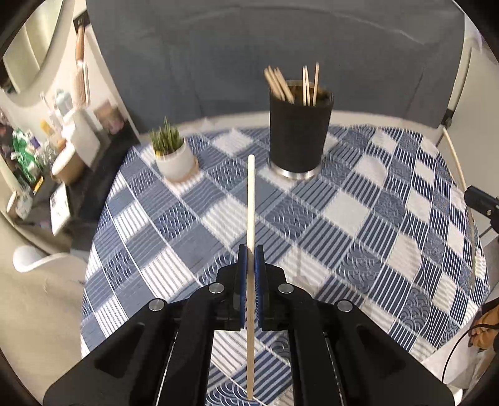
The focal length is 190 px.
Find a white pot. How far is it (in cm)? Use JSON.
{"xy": [175, 156], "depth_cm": 33.0}
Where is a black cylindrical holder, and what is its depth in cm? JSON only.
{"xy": [298, 137], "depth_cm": 28.6}
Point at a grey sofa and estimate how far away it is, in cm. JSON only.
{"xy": [281, 56], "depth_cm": 35.8}
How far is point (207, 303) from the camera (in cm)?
6.7
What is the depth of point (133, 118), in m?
0.475
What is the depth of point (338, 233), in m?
0.296
